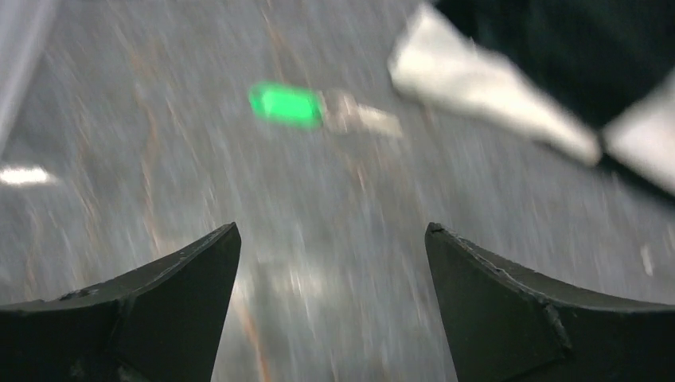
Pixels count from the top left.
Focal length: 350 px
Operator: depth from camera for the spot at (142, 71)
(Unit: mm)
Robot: Roughly 235 millimeters.
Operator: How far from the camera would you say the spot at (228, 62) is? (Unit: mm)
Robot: Roughly 239 millimeters.
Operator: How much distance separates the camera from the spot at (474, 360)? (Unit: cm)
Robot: Roughly 10.0 centimeters.
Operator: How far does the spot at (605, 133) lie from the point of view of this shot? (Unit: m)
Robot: Roughly 0.198 meters.
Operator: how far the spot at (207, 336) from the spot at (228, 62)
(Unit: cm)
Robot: Roughly 19.0 centimeters.
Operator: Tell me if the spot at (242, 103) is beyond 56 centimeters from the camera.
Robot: No.
